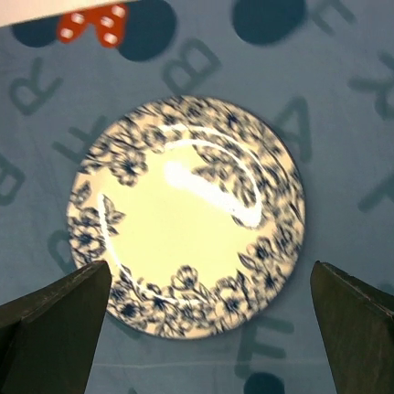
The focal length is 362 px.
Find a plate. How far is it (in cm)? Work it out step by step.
Pixel: (186, 215)
Edge pixels: (122, 118), (254, 314)
Size in pixels = sqrt((254 - 122)^2 + (314 - 118)^2) = 236 px
Real size ≈ 21.5 cm
Distance from the camera = focal length * real size / size in pixels = 362 * 21.5 / 236 = 33.0 cm
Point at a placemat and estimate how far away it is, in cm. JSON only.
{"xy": [376, 137], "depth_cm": 31.0}
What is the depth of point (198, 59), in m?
0.35
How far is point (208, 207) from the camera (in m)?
0.33
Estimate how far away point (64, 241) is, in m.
0.36
